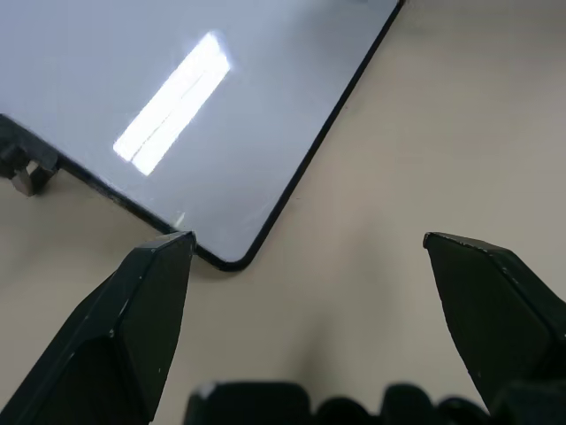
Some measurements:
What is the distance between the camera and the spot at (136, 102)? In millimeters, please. 145 millimeters
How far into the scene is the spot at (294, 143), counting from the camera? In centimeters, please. 17 centimeters
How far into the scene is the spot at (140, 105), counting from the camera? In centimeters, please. 15 centimeters
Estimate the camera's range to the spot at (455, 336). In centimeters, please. 9 centimeters
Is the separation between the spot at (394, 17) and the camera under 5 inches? nope
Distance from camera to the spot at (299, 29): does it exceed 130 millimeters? yep
